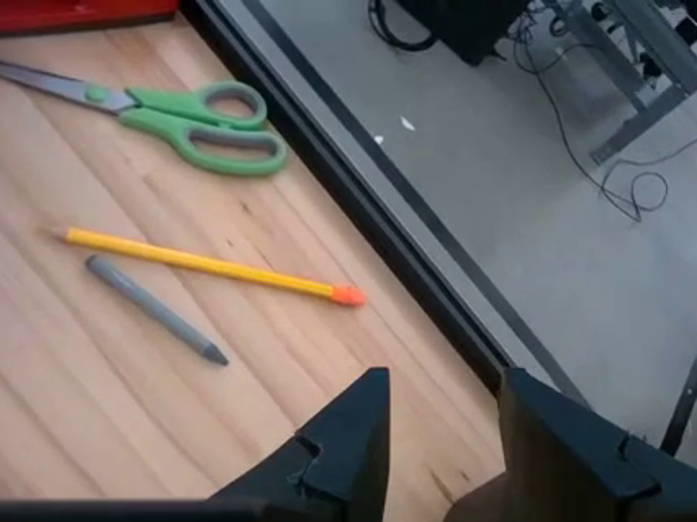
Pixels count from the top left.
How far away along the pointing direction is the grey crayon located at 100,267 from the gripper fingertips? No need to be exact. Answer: Around 7 in
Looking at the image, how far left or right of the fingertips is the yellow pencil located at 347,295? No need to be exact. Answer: Left: 2 in
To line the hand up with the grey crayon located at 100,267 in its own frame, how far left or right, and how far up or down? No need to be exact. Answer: Left: 7 in; down: 1 in
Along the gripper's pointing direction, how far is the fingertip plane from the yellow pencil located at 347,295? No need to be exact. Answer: Around 9 in
